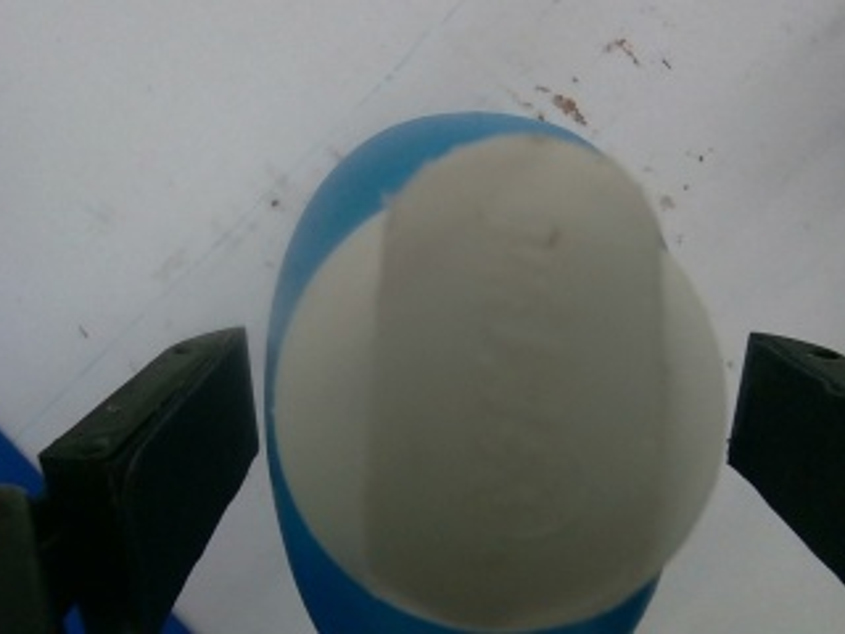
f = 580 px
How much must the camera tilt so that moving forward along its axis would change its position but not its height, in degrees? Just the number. 87
